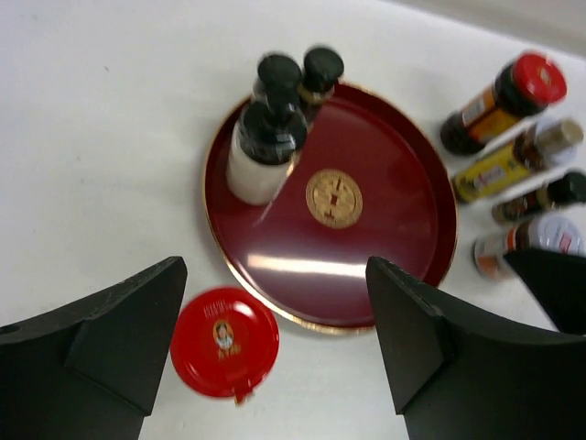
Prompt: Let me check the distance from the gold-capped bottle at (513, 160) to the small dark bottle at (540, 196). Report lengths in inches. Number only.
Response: 2.9

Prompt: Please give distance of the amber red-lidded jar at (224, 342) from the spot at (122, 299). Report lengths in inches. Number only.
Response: 4.9

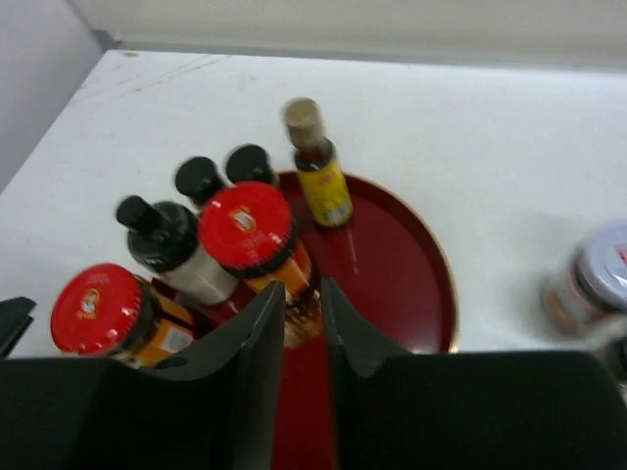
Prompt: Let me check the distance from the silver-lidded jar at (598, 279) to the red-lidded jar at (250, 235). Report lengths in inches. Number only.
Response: 9.1

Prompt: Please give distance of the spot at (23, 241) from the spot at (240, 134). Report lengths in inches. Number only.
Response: 12.3

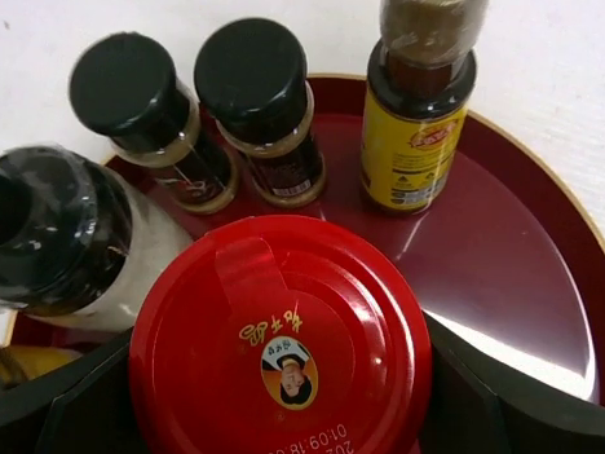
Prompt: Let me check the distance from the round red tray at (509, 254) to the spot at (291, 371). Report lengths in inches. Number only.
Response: 7.3

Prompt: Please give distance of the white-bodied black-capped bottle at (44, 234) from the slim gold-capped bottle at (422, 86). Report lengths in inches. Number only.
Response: 5.0

